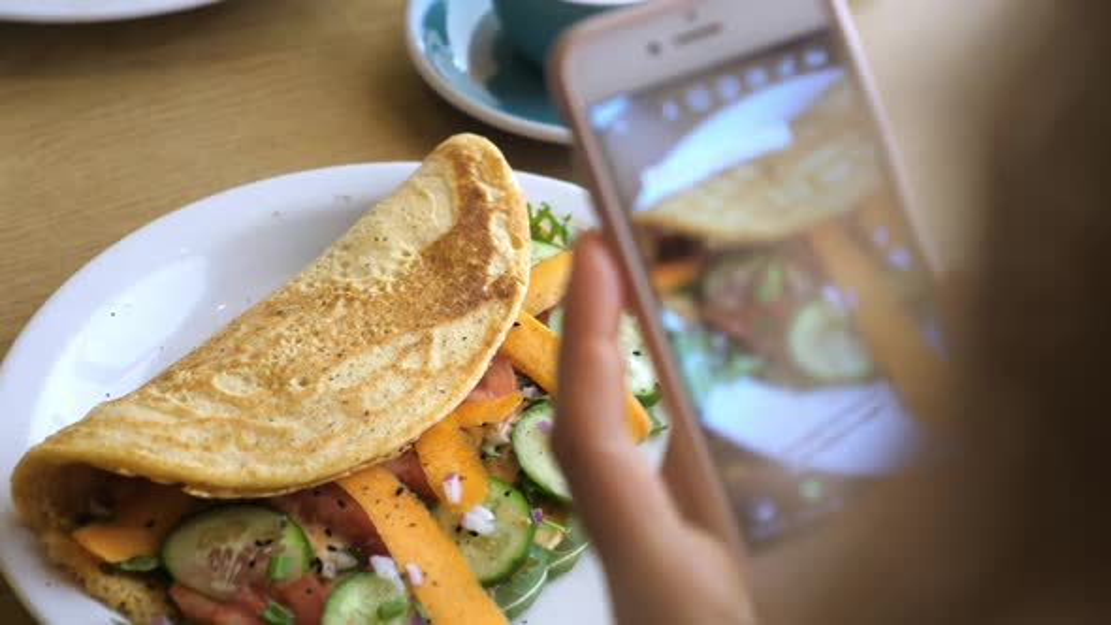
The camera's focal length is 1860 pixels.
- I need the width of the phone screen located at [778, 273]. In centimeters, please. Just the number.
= 6.0
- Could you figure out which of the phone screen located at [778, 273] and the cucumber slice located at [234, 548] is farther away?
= cucumber slice
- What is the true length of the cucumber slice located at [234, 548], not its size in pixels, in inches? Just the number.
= 1.7
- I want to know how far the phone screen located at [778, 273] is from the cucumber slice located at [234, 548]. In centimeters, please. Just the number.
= 20.7
